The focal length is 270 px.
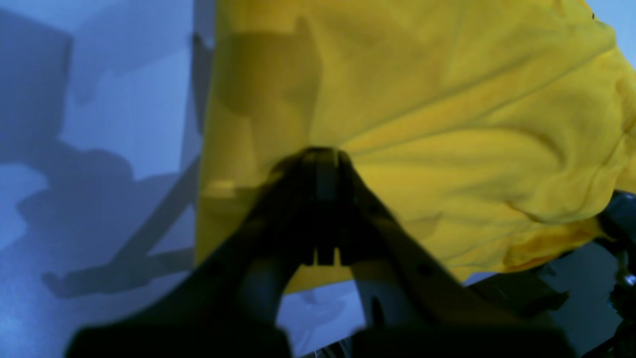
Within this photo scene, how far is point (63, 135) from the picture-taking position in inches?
3.32

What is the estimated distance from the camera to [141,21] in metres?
0.077

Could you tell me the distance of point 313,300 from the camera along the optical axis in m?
0.183

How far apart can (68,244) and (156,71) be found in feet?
0.252

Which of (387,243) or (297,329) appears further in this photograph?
(297,329)

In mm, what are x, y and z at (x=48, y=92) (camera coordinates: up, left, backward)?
(26, 80, -77)

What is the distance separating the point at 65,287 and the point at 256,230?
10.1cm

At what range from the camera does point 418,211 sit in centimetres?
17.3

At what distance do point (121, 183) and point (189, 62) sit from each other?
0.051m

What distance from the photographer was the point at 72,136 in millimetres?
85

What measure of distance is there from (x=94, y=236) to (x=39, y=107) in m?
0.051

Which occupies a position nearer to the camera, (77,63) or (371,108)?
(77,63)

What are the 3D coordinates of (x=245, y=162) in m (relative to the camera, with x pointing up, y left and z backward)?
(0.007, 0.030, -0.106)

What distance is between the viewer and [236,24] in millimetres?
85

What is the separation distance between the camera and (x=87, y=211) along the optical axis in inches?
3.91

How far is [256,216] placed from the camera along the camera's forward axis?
82mm

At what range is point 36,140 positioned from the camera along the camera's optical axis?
82 mm

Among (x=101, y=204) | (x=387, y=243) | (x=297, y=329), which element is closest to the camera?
(x=387, y=243)

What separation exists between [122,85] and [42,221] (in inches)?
2.35

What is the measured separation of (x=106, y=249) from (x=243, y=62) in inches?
3.70

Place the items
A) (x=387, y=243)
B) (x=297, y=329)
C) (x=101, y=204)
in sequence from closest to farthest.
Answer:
(x=387, y=243)
(x=101, y=204)
(x=297, y=329)

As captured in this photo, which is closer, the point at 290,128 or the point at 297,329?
the point at 290,128

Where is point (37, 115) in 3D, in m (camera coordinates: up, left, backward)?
(0.020, 0.085, -0.079)
